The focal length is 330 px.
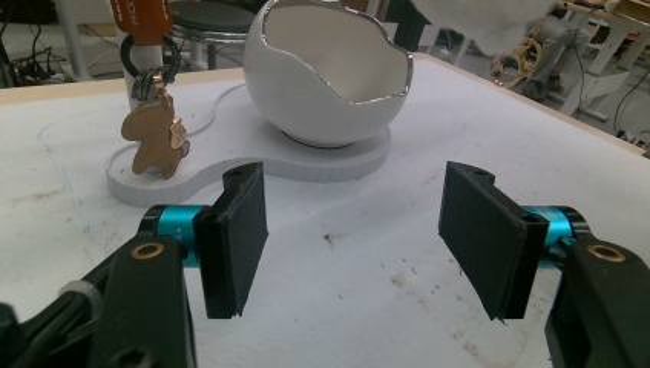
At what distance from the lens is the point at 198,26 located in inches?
36.69

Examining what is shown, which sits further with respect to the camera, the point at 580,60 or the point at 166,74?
the point at 580,60

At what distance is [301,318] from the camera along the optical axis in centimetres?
17.3

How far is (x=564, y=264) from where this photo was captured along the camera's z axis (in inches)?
2.67

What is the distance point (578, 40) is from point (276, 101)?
3250mm

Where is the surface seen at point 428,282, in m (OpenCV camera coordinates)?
(0.065, 0.062, 0.208)

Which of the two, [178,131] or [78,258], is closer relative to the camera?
[78,258]

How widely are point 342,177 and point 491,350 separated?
6.05 inches

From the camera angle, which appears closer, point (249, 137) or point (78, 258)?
point (78, 258)

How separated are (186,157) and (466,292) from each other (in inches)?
8.32

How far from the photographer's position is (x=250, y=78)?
0.25 metres

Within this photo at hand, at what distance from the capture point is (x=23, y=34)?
1743 mm

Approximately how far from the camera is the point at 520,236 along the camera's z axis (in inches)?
2.82

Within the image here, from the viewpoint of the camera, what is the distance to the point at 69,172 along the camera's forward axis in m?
0.22

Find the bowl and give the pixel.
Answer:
(330, 85)

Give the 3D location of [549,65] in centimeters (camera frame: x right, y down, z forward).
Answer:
(185.2, -98.3, 272.6)

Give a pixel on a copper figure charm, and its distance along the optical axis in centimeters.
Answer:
(157, 138), 19.3 centimeters

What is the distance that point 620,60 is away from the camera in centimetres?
242.3

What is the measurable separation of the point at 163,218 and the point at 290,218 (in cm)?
15.1
